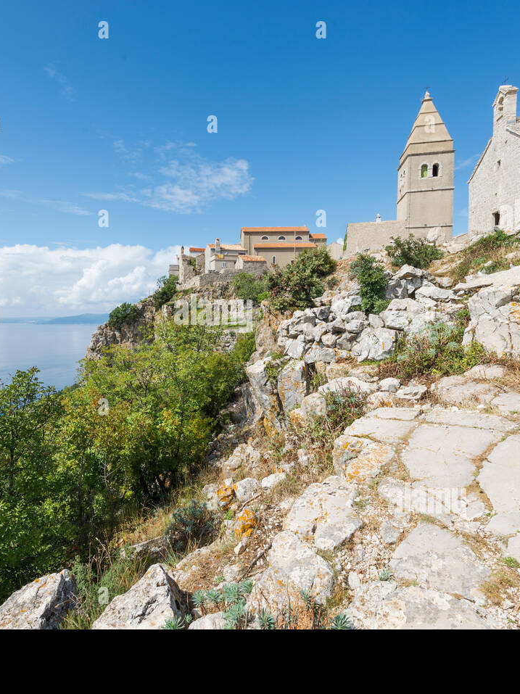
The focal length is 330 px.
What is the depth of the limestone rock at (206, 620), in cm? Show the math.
Opposite edges: (189, 624), (224, 623)
Actual size ≈ 31.6 cm
Apparent size = sqrt((224 - 189)^2 + (624 - 623)^2) = 35 px
Distance = focal length * actual size / apparent size = 330 * 31.6 / 35 = 297.9 cm
